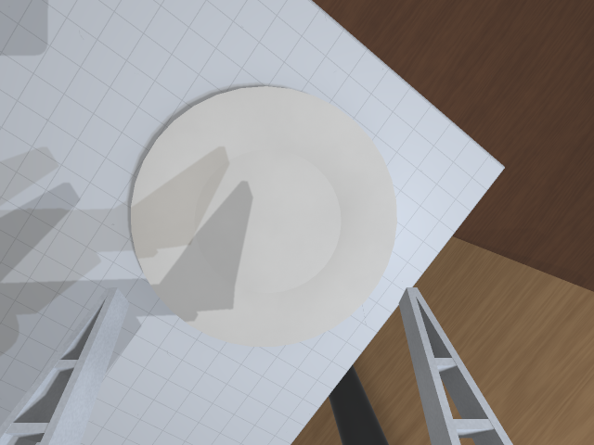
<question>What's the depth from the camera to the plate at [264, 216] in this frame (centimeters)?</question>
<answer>about 28.2 cm</answer>
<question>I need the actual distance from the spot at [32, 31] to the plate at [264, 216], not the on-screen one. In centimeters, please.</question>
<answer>about 22.3 cm</answer>
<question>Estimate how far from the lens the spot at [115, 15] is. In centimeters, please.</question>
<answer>about 24.6 cm</answer>
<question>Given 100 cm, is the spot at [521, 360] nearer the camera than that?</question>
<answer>yes</answer>
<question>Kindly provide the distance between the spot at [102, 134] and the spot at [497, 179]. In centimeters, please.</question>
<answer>about 102.1 cm</answer>
